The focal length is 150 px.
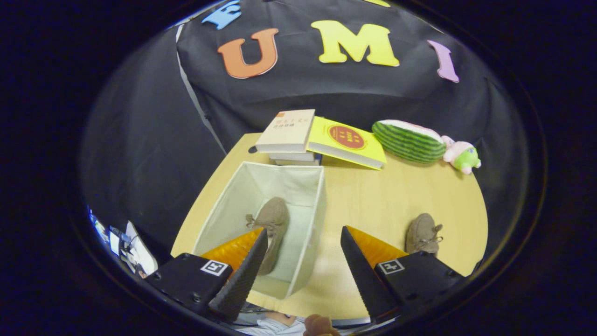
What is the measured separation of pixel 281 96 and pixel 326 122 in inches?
12.50

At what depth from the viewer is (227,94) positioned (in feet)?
2.23

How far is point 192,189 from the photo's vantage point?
0.78 meters

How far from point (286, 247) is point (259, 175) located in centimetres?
21.4

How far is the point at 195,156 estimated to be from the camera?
0.77 meters

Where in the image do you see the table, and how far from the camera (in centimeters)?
(373, 196), 40.8 centimeters

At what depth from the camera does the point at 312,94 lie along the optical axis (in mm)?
633

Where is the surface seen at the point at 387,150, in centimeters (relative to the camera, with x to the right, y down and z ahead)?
(32.7, -10.7, 52.2)

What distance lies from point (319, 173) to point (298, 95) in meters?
0.56

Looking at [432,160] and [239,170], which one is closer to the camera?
[239,170]

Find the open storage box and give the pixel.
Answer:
[310, 242]

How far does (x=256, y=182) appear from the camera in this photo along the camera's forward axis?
0.39m

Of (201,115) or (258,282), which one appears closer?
(258,282)

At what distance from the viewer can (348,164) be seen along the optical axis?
1.708 feet

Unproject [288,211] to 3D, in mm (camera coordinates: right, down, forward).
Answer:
(-38, 115, 401)

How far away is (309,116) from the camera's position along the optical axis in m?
0.58

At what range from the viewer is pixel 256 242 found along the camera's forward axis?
4.44 inches

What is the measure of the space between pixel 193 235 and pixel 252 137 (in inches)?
24.14
